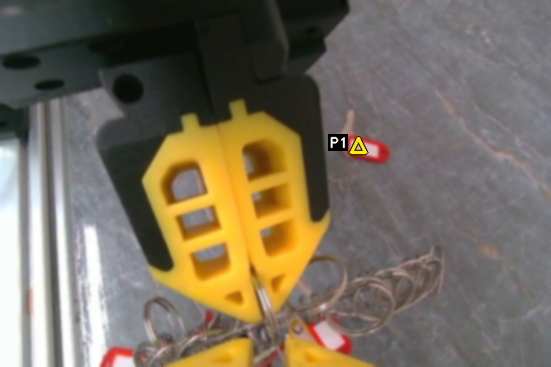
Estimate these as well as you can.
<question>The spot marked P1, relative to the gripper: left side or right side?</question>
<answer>Right.</answer>
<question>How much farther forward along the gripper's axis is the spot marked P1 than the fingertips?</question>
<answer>28.5 cm.</answer>
